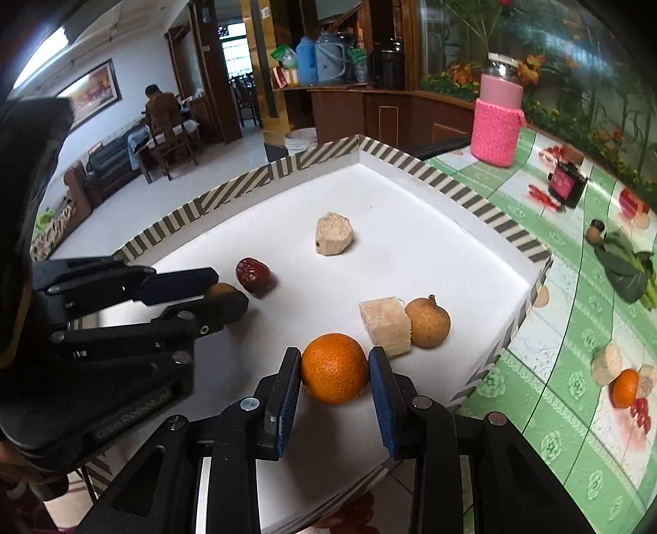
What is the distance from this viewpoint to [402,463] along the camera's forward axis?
0.335 feet

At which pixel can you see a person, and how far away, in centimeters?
(160, 107), 171.6 centimeters

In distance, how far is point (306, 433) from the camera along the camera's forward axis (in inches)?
4.47

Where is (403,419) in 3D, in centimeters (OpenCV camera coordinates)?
(2.3, 4.1, 7.2)

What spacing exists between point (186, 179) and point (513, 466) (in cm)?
297.5

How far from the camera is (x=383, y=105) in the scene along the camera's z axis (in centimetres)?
103.0

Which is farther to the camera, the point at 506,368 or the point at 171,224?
the point at 171,224

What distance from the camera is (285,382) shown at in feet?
0.303

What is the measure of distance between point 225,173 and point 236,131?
1.356 meters

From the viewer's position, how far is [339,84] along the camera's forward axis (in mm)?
1063

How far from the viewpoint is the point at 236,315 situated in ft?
0.462

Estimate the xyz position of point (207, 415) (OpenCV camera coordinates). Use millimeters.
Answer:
(-69, 70, 119)

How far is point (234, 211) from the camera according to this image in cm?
21.1

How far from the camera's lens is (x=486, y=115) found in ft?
0.815

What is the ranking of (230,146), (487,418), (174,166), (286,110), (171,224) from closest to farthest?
(487,418), (171,224), (286,110), (174,166), (230,146)

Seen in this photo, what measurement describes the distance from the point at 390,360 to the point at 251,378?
0.079 meters

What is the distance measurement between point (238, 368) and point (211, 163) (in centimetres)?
301.6

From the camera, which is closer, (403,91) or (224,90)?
(403,91)
